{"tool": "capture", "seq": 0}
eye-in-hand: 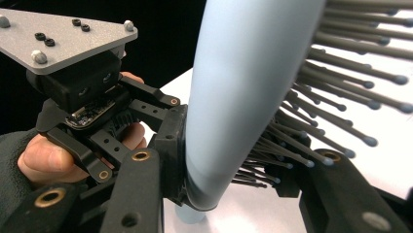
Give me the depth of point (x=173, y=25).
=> 1059 millimetres
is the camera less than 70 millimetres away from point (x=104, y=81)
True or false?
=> false
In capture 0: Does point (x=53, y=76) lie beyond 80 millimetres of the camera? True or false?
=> true
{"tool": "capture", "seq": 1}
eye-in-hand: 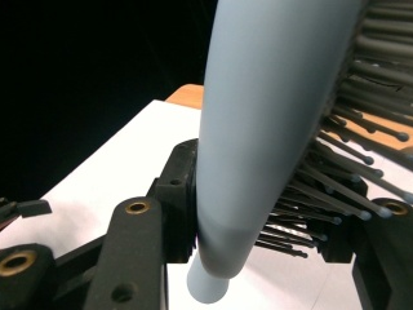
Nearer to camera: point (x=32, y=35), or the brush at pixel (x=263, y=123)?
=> the brush at pixel (x=263, y=123)
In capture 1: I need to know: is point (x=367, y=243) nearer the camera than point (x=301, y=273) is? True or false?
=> true
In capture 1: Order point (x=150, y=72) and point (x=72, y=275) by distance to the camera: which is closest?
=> point (x=72, y=275)
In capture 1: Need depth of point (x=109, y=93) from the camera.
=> 1303 millimetres
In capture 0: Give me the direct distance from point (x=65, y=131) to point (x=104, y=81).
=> 43 millimetres
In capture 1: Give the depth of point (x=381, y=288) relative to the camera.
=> 58 millimetres
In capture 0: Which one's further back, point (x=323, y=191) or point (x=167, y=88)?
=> point (x=167, y=88)
